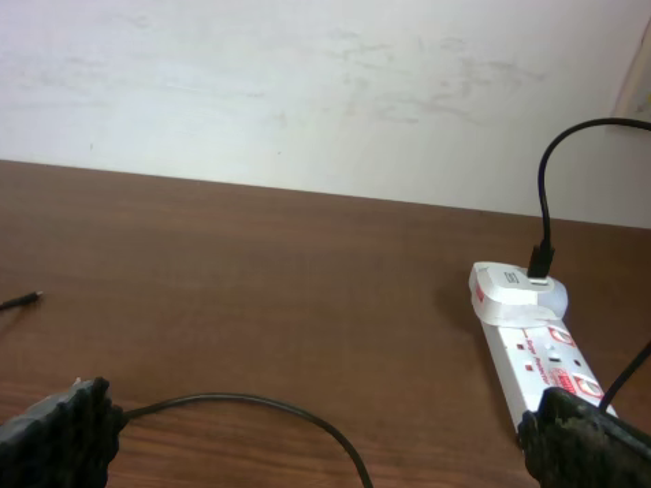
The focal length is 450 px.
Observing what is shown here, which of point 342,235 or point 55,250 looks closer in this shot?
point 55,250

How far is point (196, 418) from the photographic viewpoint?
0.29 meters

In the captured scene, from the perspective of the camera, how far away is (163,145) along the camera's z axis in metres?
0.61

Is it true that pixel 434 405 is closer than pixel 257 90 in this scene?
Yes

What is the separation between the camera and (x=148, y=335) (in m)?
0.35

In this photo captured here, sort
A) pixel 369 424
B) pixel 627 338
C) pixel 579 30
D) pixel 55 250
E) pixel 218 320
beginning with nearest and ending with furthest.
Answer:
pixel 369 424
pixel 218 320
pixel 627 338
pixel 55 250
pixel 579 30

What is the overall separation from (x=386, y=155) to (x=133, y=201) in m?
0.33

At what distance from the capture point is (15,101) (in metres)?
0.60

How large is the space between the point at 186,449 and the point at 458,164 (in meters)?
0.48

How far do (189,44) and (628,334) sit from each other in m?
0.57

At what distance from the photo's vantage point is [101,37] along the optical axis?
550mm

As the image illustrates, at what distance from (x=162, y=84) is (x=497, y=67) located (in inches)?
16.61

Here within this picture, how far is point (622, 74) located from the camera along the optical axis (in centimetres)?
52.8

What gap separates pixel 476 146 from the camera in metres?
0.58

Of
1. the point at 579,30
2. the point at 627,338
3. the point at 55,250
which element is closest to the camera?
the point at 627,338

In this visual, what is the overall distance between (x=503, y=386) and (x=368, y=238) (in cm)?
24.1

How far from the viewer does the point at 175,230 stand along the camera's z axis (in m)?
0.50

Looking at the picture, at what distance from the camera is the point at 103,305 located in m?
0.38

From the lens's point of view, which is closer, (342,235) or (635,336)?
(635,336)

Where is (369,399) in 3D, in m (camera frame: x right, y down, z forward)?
(0.031, 0.110, 0.314)

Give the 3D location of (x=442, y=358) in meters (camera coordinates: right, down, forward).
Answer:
(0.094, 0.093, 0.356)

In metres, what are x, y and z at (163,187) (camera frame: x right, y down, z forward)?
(-0.219, -0.075, 0.599)

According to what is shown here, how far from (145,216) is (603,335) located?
1.627 feet
